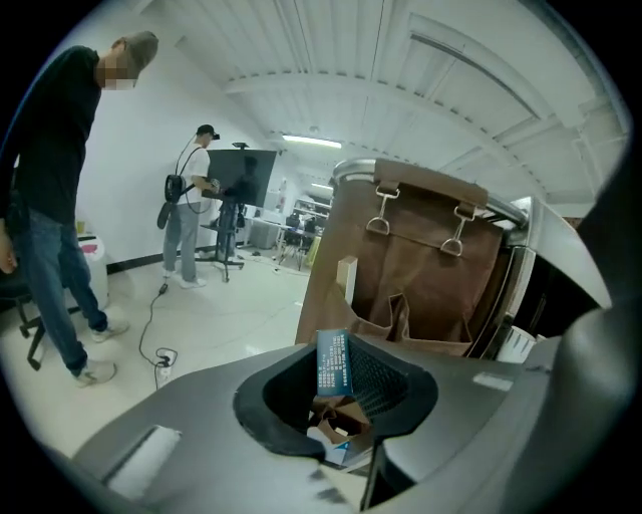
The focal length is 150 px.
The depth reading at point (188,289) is 1.22 m.
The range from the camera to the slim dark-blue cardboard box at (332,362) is 0.09 m.
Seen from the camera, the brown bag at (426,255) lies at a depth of 0.18 m.
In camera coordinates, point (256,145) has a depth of 2.51 m.
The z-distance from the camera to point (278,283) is 2.04 m.
